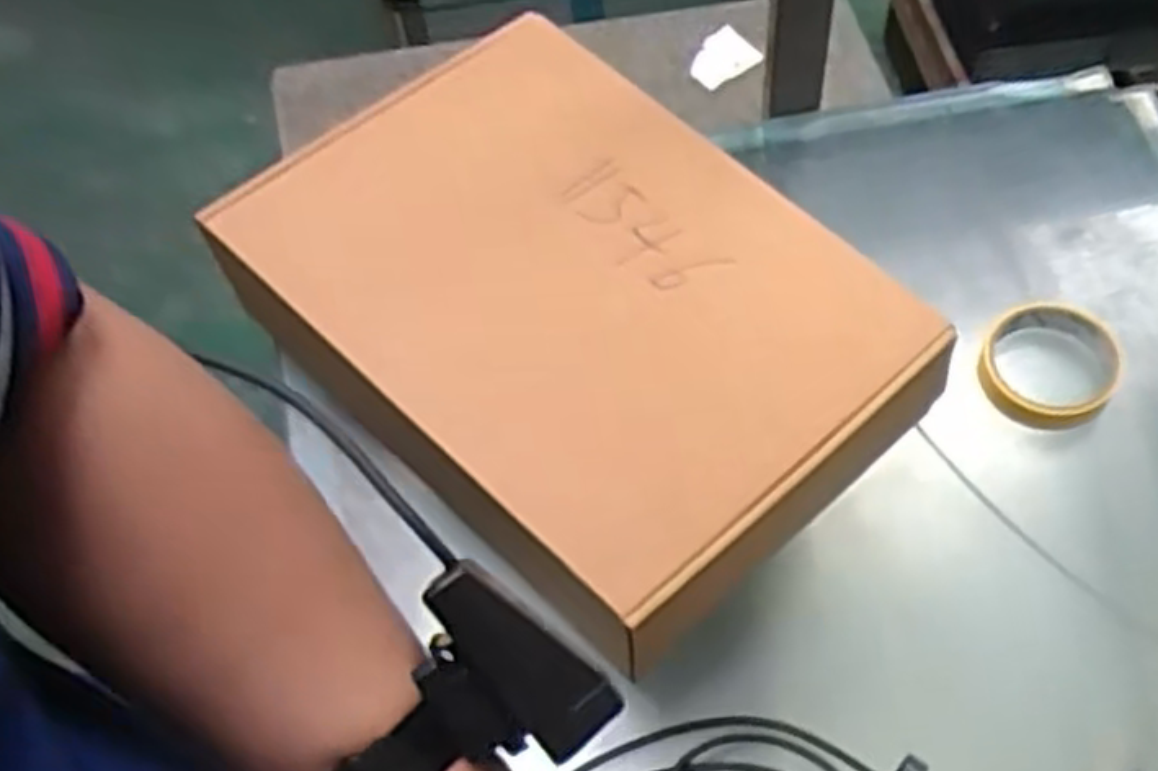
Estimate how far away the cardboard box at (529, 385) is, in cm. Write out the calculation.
Endpoints: (366, 108), (806, 524)
Actual size ≈ 35.1 cm
Size in the image = √((806 - 366)² + (524 - 108)²) = 606 px
Focal length ≈ 1140 px
Depth = focal length · actual size / size in the image = 1140 · 35.1 / 606 = 66.0 cm
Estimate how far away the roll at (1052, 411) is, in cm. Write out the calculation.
Endpoints: (977, 365), (1121, 365)
Actual size ≈ 9.1 cm
Size in the image = 1121 - 977 = 144 px
Depth = focal length · actual size / size in the image = 1140 · 9.1 / 144 = 72.0 cm
